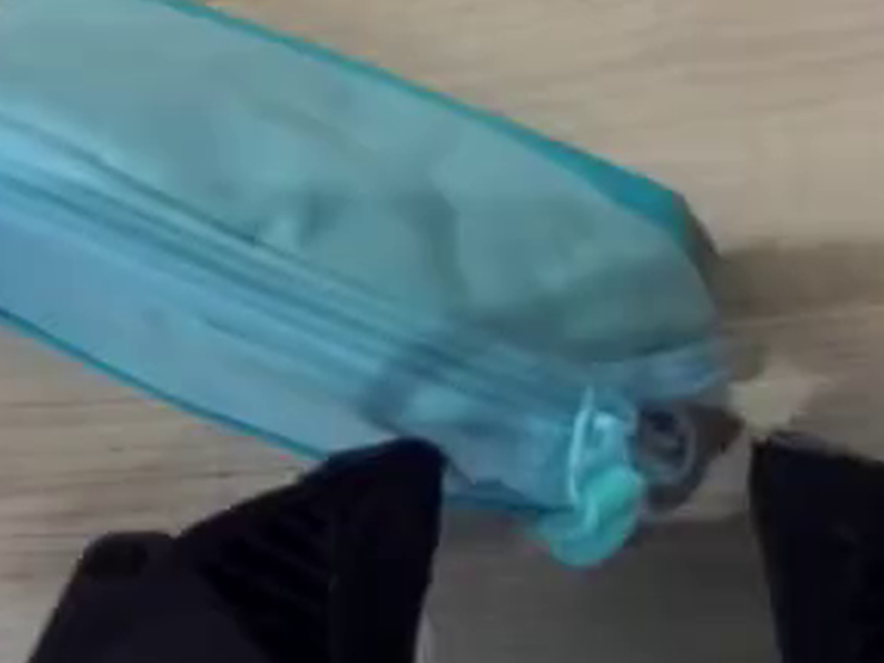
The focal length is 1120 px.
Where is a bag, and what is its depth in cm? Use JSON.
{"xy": [317, 250], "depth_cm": 18.6}
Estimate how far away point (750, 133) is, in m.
0.254
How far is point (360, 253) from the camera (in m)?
0.195
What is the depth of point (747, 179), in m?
0.253
